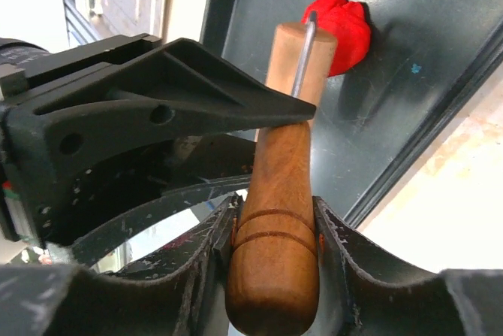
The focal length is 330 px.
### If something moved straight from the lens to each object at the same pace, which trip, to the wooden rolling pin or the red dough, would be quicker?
The wooden rolling pin

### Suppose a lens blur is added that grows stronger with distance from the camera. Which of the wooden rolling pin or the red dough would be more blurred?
The red dough

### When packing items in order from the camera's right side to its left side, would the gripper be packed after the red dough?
Yes

